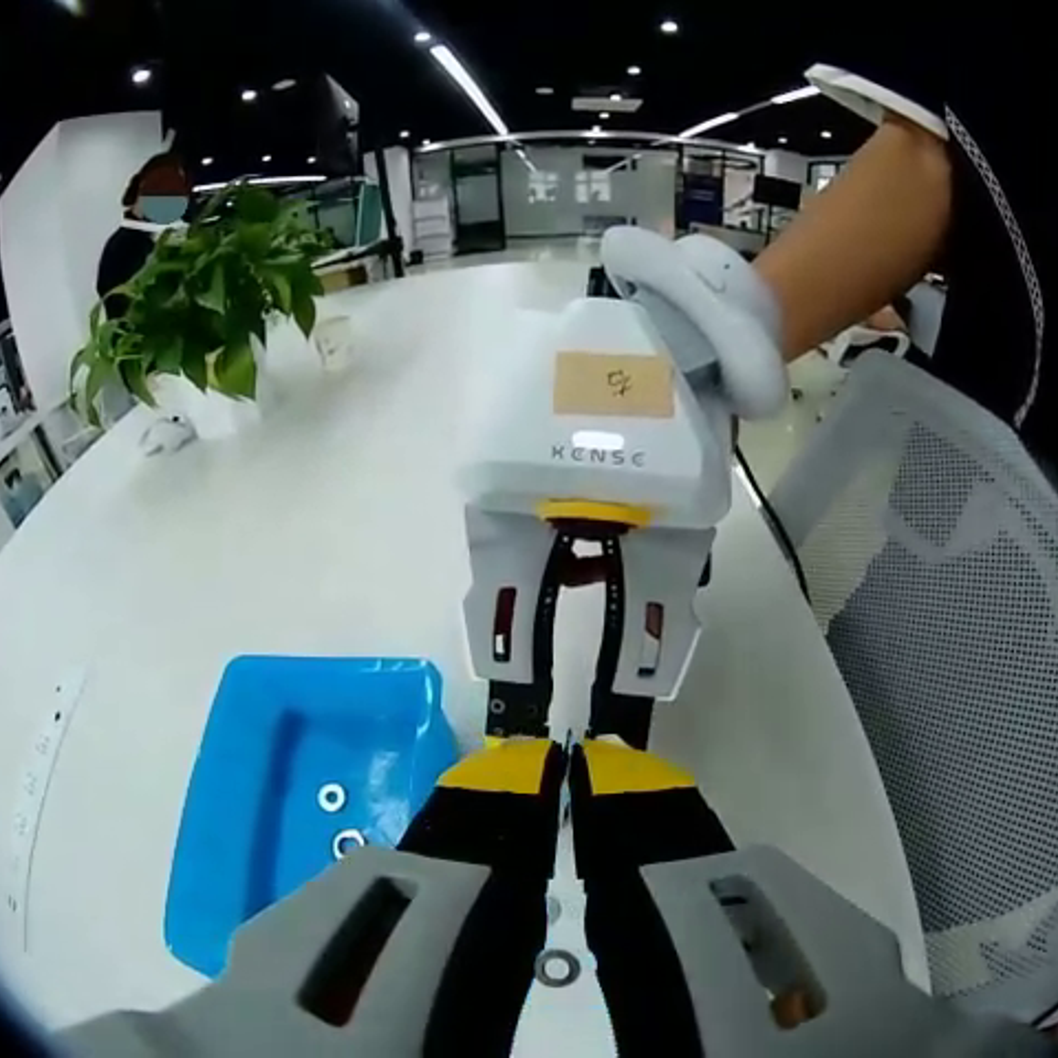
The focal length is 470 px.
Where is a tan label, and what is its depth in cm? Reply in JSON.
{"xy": [594, 384], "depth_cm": 9.4}
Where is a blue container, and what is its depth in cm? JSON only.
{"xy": [296, 726], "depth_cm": 21.6}
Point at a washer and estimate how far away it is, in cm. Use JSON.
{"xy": [329, 794], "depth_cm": 18.7}
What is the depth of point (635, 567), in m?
0.16
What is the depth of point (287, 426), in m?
0.52
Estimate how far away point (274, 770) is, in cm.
19.2
